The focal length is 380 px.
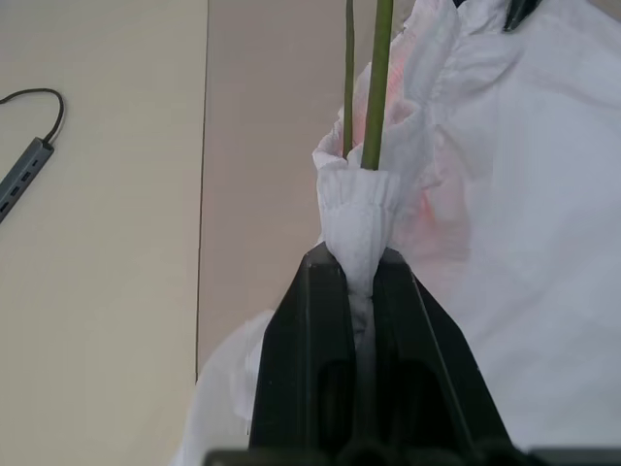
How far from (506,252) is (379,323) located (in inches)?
7.14

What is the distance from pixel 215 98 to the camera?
35.1 cm

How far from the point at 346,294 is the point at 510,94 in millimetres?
229

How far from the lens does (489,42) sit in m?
0.245

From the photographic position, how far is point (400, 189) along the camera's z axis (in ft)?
0.251

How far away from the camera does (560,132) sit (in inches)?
9.05

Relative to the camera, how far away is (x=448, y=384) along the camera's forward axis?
0.060m

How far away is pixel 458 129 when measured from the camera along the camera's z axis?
237 millimetres

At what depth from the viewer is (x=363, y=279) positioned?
73mm

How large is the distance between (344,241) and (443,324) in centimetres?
2.3

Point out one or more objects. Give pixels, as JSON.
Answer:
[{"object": "hanger wire", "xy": [376, 87]}]

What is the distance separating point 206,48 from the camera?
384 mm

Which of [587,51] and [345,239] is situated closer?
[345,239]

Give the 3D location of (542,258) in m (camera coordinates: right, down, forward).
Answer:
(0.128, 0.014, 0.208)

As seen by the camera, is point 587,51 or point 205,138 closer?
point 587,51

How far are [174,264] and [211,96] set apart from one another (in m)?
0.161

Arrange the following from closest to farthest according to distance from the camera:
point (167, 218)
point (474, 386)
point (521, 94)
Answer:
point (474, 386)
point (521, 94)
point (167, 218)

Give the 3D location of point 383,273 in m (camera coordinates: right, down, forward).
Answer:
(0.014, 0.007, 0.072)
